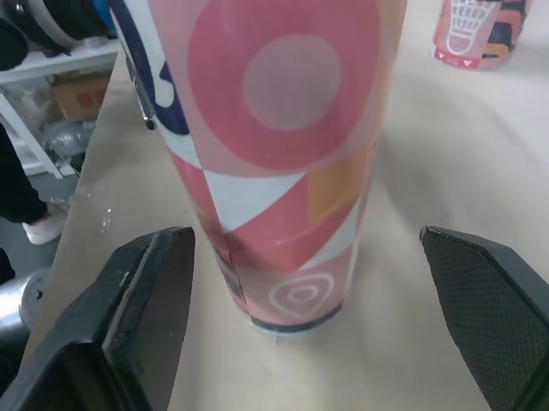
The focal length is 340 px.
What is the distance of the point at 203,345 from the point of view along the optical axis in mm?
134

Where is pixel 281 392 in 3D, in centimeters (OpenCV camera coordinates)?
(0.2, 6.8, 12.1)

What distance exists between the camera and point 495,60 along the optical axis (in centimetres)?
27.2

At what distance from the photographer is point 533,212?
16.9 centimetres

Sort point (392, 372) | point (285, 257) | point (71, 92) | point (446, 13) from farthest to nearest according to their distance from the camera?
1. point (71, 92)
2. point (446, 13)
3. point (392, 372)
4. point (285, 257)

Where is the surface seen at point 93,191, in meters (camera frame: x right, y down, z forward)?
(-0.111, -0.010, 0.203)

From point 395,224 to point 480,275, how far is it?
97mm

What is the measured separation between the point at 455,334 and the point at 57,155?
144.2 cm

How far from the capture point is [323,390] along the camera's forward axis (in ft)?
0.395

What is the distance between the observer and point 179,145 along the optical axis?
73 millimetres

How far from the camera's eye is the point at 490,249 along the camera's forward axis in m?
0.074

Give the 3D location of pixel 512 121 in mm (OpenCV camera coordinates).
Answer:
(160, -58, 223)

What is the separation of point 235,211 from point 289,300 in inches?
1.96

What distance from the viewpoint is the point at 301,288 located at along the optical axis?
11.0 centimetres

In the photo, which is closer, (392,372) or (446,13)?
(392,372)

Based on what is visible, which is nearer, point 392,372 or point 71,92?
point 392,372

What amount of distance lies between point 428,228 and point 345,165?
3.9 cm

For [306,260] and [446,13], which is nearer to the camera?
[306,260]

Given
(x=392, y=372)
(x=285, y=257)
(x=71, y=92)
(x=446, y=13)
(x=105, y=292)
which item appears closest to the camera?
(x=105, y=292)

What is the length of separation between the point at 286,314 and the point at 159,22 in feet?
0.338

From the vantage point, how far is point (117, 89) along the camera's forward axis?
0.289 m

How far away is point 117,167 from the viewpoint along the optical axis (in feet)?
0.712

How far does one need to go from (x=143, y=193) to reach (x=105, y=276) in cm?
14.3
